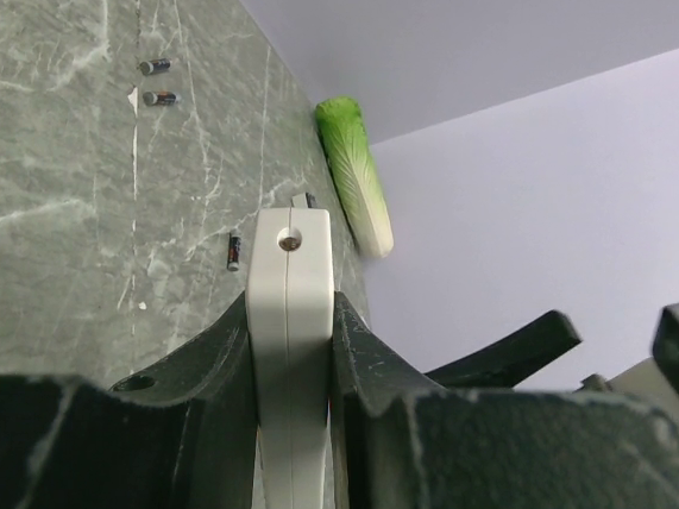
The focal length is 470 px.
- The battery at <157, 66> is on the left or the right of the end effector?
- Left.
- remaining TCP advance to the battery at <157, 66> (centimeters)?
- 27.8 cm.
